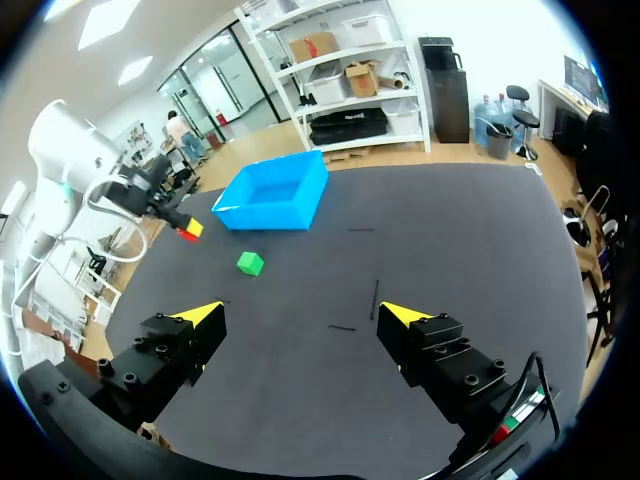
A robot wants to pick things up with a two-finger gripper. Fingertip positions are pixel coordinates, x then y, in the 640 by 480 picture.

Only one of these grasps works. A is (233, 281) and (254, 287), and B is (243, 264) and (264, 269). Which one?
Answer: B

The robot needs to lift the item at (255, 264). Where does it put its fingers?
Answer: [[241, 283], [257, 249]]

